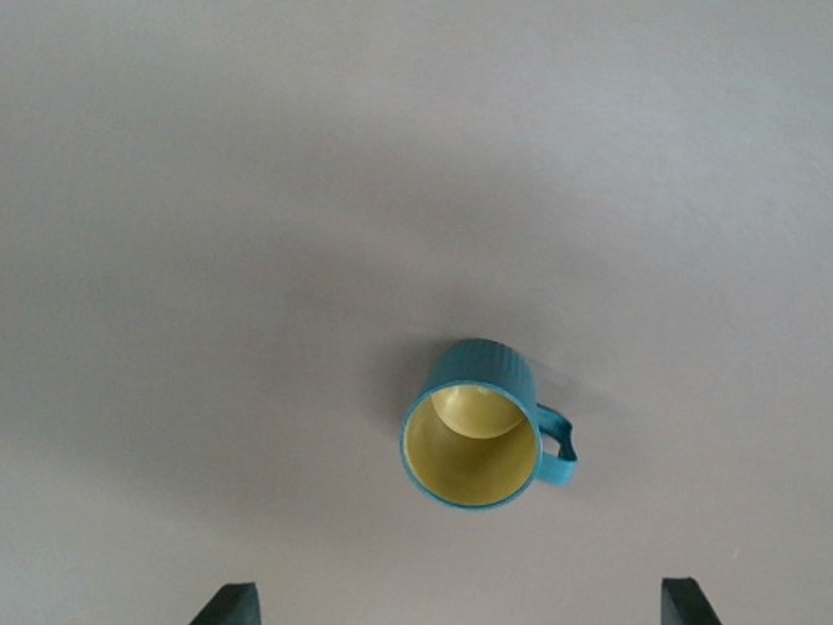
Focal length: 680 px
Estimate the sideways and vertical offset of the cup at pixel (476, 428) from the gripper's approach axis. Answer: 7 mm left, 36 mm down
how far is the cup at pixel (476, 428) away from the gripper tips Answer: 314 mm
